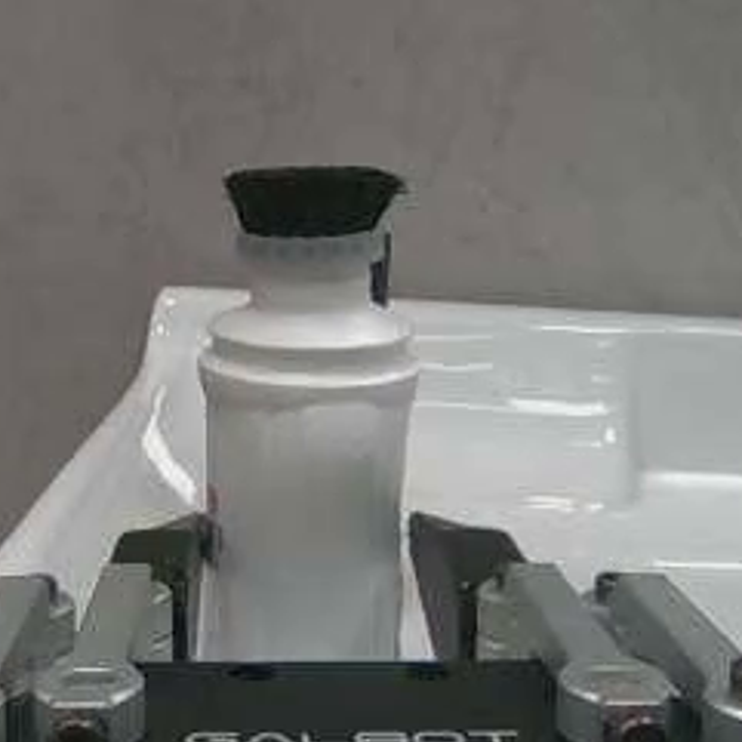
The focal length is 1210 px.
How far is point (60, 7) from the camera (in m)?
0.581
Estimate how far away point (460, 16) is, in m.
0.560
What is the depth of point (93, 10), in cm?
57.9
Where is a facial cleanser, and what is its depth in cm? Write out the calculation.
Position in the image: (306, 451)
Endpoints: (207, 414), (411, 414)
Size in the image = 411 - 207 = 204 px
Physical size ~ 3.5 cm
Distance = focal length * physical size / size in the image = 1210 * 3.5 / 204 = 20.8 cm
